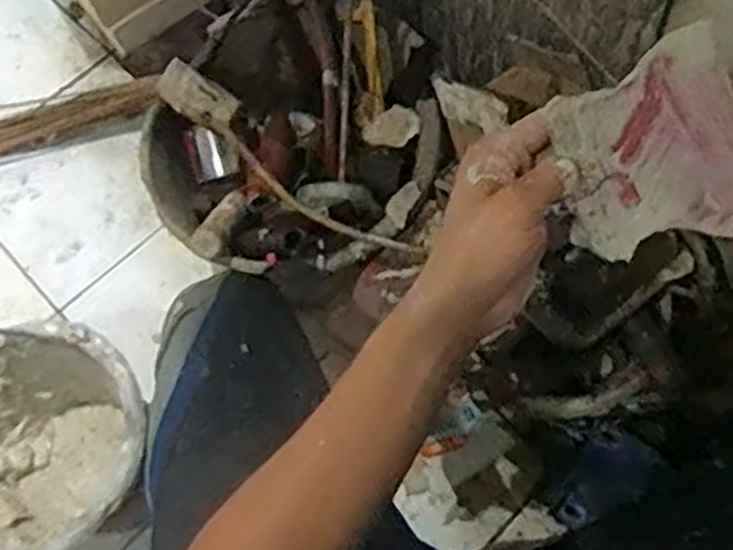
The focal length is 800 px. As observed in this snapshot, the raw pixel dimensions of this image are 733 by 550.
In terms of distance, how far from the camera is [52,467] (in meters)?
1.006

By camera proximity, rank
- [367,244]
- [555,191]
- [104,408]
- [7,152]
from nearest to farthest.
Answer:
1. [555,191]
2. [367,244]
3. [104,408]
4. [7,152]

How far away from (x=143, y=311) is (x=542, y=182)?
2.392ft

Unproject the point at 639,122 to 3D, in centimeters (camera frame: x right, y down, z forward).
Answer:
(15.6, -8.7, 44.4)

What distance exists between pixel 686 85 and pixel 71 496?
82.9 cm

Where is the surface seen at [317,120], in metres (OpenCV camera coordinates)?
(-0.061, -0.194, 1.005)

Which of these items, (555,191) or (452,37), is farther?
(452,37)

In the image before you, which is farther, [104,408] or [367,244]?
[104,408]

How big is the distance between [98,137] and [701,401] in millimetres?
881

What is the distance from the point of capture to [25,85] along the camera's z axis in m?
1.268

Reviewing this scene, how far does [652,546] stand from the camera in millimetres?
630

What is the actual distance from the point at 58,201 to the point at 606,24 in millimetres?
830

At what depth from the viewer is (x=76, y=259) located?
111.7 cm

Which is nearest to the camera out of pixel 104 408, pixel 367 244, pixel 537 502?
pixel 367 244

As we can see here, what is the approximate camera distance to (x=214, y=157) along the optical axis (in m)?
0.883

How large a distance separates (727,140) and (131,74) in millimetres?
985

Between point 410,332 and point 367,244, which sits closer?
point 410,332

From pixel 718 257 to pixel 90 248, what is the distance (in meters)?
0.803

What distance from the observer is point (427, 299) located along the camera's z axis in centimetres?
44.6

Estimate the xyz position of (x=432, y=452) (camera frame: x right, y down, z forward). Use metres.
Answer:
(0.080, 0.210, 0.957)

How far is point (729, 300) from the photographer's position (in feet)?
2.703

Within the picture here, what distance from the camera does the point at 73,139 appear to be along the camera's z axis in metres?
1.186

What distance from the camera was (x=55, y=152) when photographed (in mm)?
1191
